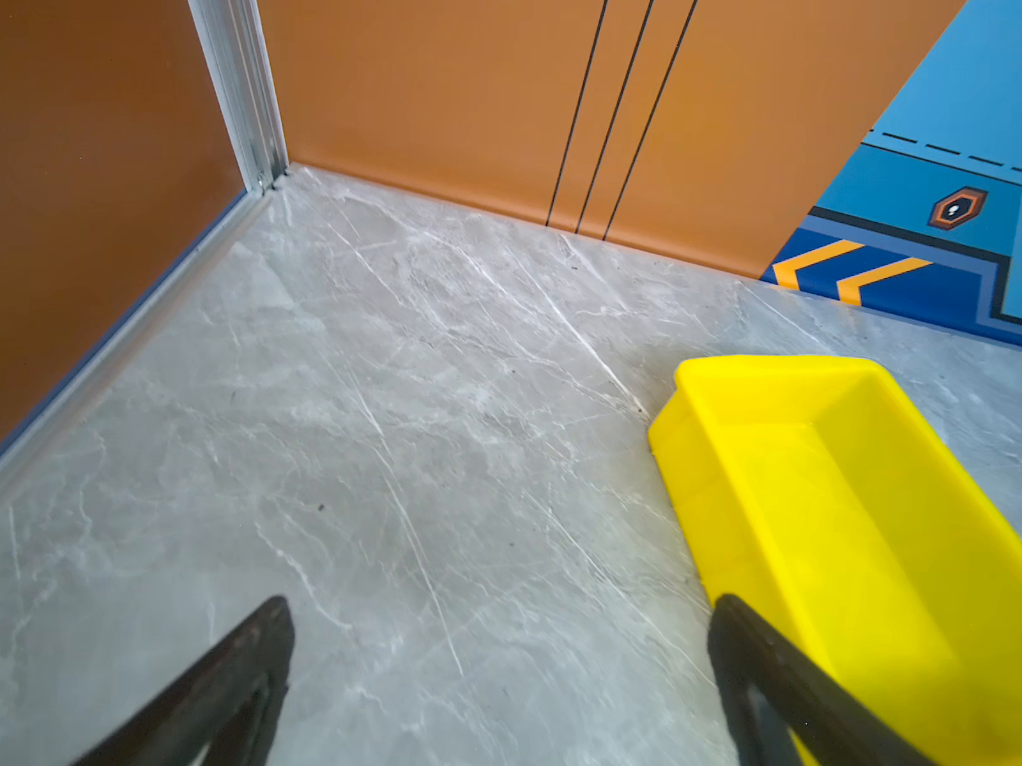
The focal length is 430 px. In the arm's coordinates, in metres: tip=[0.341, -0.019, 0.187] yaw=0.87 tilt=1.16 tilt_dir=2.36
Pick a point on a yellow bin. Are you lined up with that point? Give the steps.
Yellow bin: at (836, 517)
Spot straight below the gripper: (443, 700)
Offset right in the image ≈ 0.288 m
Offset up in the image ≈ 0.108 m
Image right, in the arm's axes = (cos(yaw), sin(yaw)) = (cos(0.87), sin(0.87)) = (0.645, 0.764)
Image up, in the arm's axes = (-sin(yaw), cos(yaw)) = (-0.764, 0.645)
Move = offset right · image right + offset up · image up = 0.288 · (0.645, 0.764) + 0.108 · (-0.764, 0.645) = (0.103, 0.290) m
New position = tip + move = (0.341, -0.019) + (0.103, 0.290) = (0.444, 0.271) m
Distance to move = √(0.103² + 0.290²) = 0.308 m
Lined up (within 0.02 m)? 0.308 ≥ 0.02, so no
